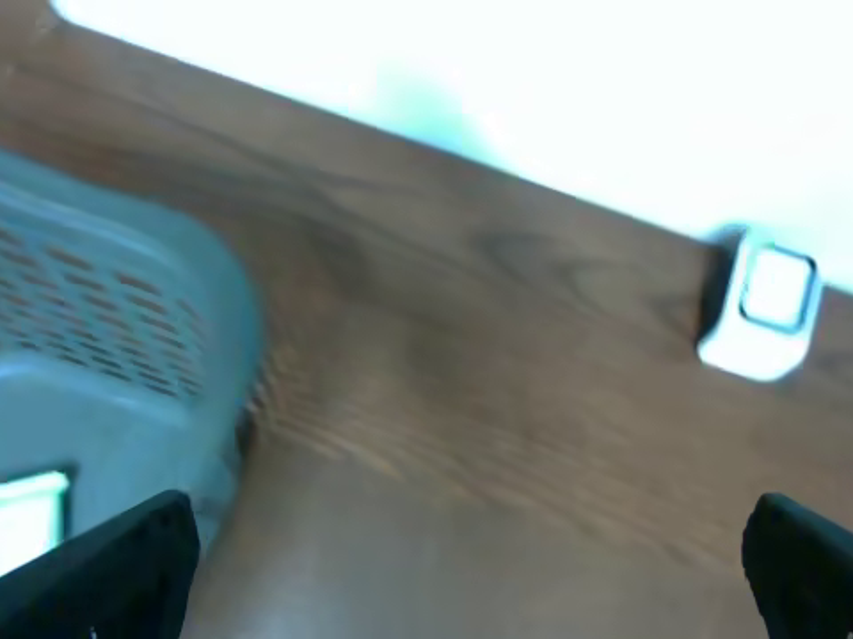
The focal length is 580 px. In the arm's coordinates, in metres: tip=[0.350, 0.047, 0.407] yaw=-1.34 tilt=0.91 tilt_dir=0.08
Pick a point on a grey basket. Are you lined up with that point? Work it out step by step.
Grey basket: pixel (77, 318)
Going straight down, the gripper lands at: (359, 573)
Error right in the image ≈ -0.191 m
Error up in the image ≈ 0.137 m
Image right, in the arm's axes = (cos(yaw), sin(yaw)) = (cos(-1.34), sin(-1.34)) = (0.229, -0.973)
Image up, in the arm's axes = (-sin(yaw), cos(yaw)) = (0.973, 0.229)
Move = error right × image right + error up × image up = -0.191 × (0.229, -0.973) + 0.137 × (0.973, 0.229) = (0.090, 0.217) m
New position = tip + move = (0.350, 0.047) + (0.090, 0.217) = (0.440, 0.264) m
Length of the move = √(0.090² + 0.217²) = 0.235 m
Lined up (within 0.02 m)? 0.235 ≥ 0.02, so no
